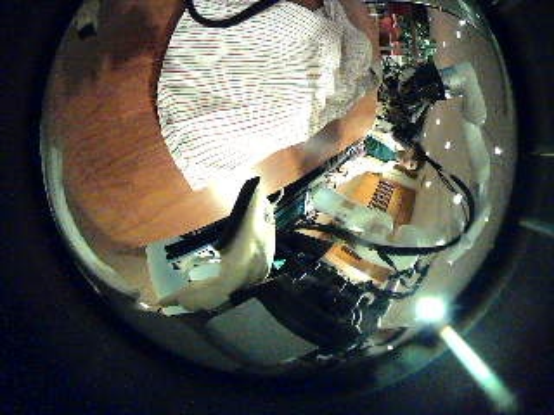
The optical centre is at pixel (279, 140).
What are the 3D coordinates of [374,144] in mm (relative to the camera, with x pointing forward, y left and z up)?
(1031, -876, -40)

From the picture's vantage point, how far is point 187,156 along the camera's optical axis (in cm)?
9.5

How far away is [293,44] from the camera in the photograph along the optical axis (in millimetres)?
142

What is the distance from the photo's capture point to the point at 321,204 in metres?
0.433

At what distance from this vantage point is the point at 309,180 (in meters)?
0.450

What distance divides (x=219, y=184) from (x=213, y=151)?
71 millimetres

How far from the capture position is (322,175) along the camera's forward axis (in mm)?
487

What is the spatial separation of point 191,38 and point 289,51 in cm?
11.4

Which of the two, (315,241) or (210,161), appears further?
(315,241)

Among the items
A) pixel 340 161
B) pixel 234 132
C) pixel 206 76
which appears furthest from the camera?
pixel 340 161

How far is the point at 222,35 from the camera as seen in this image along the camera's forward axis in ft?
0.296

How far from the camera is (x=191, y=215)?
14.0cm

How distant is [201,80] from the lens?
0.096 meters

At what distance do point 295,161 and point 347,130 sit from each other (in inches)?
10.13

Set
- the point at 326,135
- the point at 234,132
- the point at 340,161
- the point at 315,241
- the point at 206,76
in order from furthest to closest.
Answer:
the point at 340,161
the point at 315,241
the point at 326,135
the point at 234,132
the point at 206,76

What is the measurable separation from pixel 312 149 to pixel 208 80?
0.243 m

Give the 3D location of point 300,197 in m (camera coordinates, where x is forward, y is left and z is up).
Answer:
(0.429, -0.074, -0.202)

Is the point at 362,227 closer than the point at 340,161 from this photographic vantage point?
Yes

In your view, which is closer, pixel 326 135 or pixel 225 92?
pixel 225 92

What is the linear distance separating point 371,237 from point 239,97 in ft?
1.604

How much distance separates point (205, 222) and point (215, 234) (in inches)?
5.97

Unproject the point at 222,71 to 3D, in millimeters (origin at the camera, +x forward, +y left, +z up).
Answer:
(106, 52, 63)

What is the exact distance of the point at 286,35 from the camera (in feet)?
0.424
